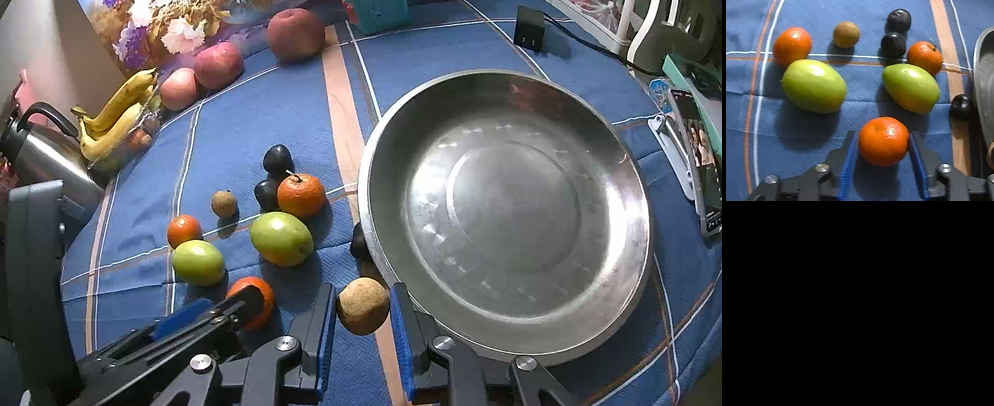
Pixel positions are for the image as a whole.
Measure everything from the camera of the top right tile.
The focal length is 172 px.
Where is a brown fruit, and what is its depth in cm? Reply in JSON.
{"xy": [846, 34], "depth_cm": 14.6}
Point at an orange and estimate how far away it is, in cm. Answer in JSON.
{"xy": [884, 140], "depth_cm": 11.7}
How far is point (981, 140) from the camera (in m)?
0.180
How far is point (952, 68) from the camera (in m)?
0.194
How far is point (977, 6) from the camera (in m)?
0.261
